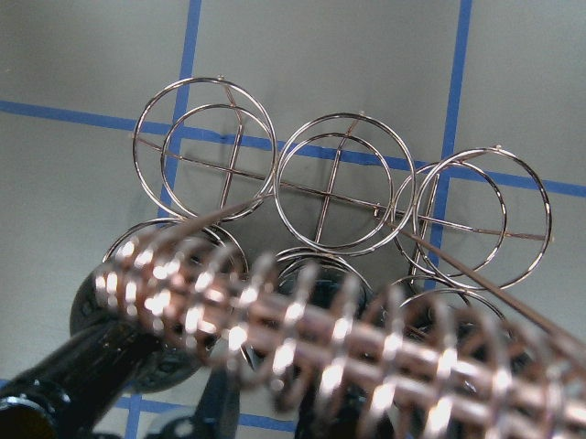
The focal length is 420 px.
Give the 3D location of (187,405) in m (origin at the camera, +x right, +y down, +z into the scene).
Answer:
(-0.095, 0.163, 0.363)

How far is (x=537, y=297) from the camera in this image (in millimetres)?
366

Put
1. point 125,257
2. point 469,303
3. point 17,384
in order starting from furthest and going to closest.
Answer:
1. point 469,303
2. point 125,257
3. point 17,384

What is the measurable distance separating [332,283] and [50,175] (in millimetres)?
289

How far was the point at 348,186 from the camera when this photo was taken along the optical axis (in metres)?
0.36

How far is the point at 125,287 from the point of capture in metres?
0.15

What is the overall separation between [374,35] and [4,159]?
33.8 centimetres

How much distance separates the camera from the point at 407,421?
0.408 ft

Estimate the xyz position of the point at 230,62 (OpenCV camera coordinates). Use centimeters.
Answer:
(-5.9, -13.3, 36.5)

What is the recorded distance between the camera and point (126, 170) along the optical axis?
364 mm

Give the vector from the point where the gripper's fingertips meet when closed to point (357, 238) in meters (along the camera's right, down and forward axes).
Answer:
(0.040, -0.042, 0.204)

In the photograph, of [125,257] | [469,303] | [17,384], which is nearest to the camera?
[17,384]

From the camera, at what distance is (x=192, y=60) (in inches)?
14.35

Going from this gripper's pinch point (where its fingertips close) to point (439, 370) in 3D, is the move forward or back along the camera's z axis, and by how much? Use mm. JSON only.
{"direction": "back", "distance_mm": 40}

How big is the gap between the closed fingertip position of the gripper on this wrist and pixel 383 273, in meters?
0.21

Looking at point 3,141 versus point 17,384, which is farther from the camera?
point 3,141

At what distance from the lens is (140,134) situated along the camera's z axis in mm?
365

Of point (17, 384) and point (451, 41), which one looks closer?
point (17, 384)

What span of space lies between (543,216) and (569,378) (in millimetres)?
292

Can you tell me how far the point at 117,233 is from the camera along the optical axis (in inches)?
14.32

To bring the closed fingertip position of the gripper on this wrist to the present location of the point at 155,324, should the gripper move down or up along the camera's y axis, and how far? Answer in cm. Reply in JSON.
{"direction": "up", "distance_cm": 2.3}

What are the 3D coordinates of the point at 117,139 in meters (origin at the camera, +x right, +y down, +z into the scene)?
(-0.156, -0.067, 0.364)

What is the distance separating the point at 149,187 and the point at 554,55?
0.37m

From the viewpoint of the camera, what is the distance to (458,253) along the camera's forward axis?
366mm

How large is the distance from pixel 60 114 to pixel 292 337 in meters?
0.34

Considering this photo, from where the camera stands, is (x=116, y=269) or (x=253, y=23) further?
(x=253, y=23)

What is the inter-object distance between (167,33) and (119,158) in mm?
116
